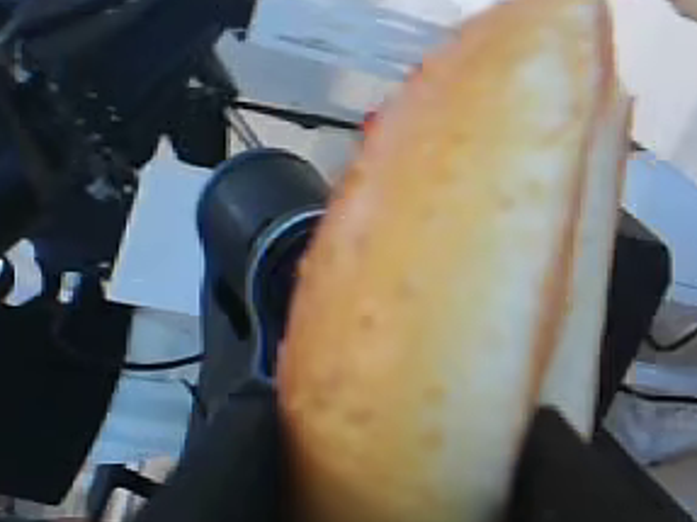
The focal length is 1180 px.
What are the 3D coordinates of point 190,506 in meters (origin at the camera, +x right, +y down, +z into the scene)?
(-0.012, 0.019, 0.095)

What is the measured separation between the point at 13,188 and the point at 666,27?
279 millimetres

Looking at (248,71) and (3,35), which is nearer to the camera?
(3,35)

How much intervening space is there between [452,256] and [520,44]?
0.02 meters

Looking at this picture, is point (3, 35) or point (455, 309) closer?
point (455, 309)

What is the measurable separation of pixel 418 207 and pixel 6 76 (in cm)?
32.2

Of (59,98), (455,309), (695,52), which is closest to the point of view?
(455,309)

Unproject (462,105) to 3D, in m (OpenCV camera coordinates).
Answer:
(0.011, -0.015, 0.110)

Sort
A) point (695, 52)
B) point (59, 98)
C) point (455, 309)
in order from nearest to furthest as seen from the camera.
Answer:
1. point (455, 309)
2. point (59, 98)
3. point (695, 52)

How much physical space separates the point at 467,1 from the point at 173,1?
0.31 metres

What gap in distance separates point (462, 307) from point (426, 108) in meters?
0.02

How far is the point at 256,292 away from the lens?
440mm

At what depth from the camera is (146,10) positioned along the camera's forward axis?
407mm

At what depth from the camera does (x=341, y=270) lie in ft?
0.35

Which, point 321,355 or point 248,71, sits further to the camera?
point 248,71

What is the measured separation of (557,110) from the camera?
109mm

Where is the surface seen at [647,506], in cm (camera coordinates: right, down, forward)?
(2.4, 2.0, 9.5)

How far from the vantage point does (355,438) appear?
10.3cm

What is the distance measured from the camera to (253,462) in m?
0.10

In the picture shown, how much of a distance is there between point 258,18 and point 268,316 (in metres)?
0.83

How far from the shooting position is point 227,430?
11.0cm

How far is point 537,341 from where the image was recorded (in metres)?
0.10

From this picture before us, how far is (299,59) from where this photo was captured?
1267 millimetres
